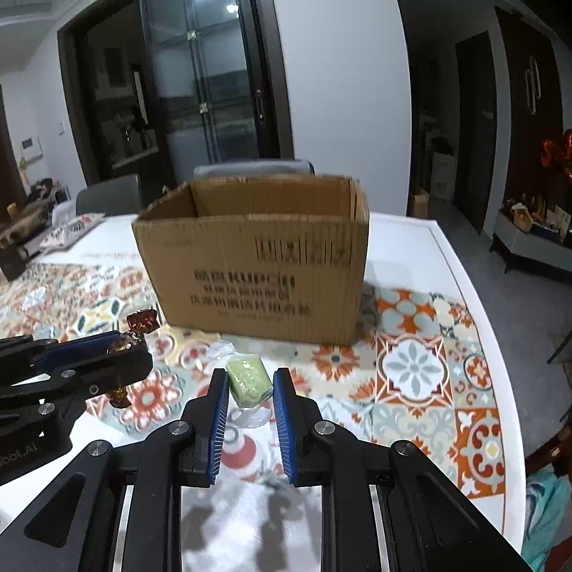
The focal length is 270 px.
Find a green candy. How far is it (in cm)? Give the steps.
Location: (250, 382)
Endpoints: (244, 357), (256, 406)
Size in the image = √((256 - 244)² + (406 - 357)²) = 50 px
Real size ≈ 2.3 cm
Depth = focal length · real size / size in the image = 270 · 2.3 / 50 = 12.4 cm
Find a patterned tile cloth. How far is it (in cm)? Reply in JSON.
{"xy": [416, 380], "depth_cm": 24.0}
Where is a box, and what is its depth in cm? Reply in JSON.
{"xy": [264, 257], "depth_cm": 23.7}
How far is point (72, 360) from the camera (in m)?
0.124
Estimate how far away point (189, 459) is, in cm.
6.7
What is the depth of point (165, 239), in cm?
25.4
